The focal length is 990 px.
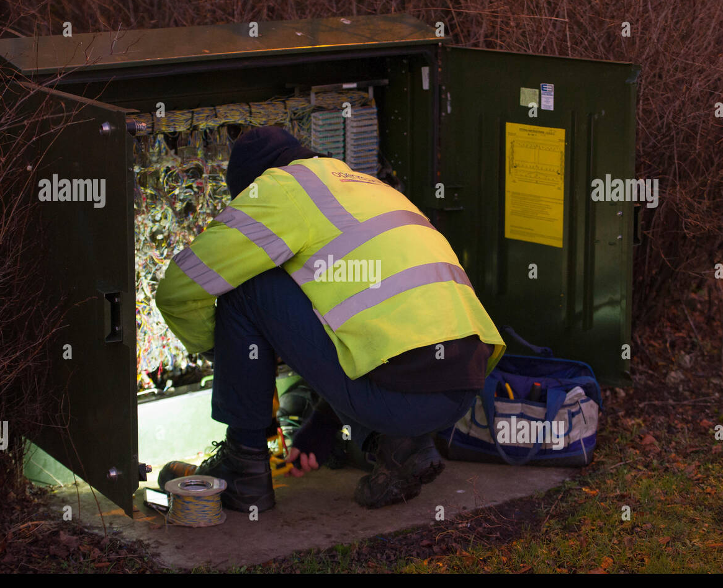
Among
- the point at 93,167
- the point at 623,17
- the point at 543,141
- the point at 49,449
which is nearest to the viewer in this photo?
the point at 93,167

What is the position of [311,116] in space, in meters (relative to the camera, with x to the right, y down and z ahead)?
(-0.27, -0.96, 5.37)

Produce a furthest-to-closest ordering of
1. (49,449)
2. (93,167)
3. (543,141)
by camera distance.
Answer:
(543,141)
(49,449)
(93,167)

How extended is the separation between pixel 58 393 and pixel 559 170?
260 centimetres

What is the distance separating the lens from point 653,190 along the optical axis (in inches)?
226

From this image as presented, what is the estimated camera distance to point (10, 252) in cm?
387

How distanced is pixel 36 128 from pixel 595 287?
273cm

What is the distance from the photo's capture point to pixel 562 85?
480 cm

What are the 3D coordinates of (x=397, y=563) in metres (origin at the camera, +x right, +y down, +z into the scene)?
(0.14, 1.06, 3.88)

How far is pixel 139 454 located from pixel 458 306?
190 cm

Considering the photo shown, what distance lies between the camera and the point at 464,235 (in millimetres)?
5233

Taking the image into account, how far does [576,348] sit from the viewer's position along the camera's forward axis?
16.5ft

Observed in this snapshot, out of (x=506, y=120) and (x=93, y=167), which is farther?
(x=506, y=120)

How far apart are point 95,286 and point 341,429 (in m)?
1.77

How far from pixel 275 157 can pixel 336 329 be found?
82 cm

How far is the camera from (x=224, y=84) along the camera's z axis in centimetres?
504

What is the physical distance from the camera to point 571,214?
4873 mm

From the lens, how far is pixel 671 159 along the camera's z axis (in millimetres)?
5766

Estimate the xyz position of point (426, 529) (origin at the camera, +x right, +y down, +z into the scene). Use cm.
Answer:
(27, 100, 419)

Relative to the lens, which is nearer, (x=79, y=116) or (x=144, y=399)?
(x=79, y=116)

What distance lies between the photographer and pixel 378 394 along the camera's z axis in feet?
13.0

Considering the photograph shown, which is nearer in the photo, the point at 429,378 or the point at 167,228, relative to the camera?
the point at 429,378
